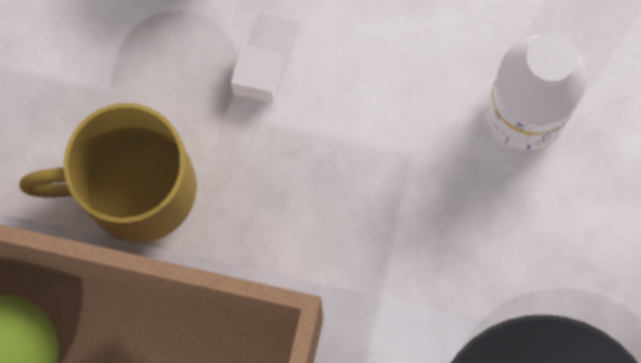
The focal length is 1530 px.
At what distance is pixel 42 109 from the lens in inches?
42.32

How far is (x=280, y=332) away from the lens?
103.8 centimetres

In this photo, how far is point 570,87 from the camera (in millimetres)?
948

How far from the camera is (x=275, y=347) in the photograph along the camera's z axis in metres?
1.036

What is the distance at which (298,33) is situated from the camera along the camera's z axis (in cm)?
108.3

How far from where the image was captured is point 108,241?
3.461ft

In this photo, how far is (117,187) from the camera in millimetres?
1058

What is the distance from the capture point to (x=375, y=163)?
1063mm
